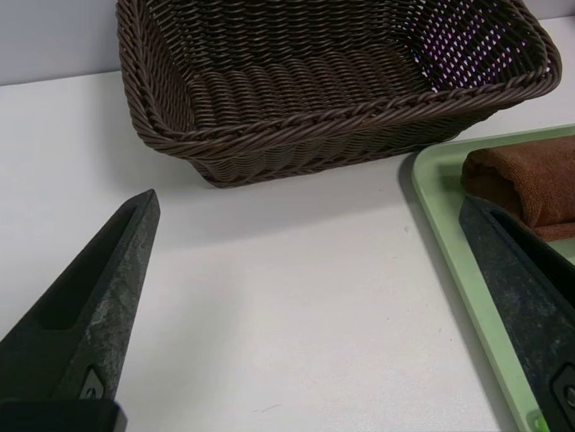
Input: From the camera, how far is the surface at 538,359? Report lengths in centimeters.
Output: 8.6cm.
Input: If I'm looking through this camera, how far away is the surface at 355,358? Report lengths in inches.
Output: Its depth is about 10.7in.
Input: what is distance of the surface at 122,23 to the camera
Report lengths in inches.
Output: 11.2in from the camera.
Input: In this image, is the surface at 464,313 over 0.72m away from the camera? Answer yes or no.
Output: No
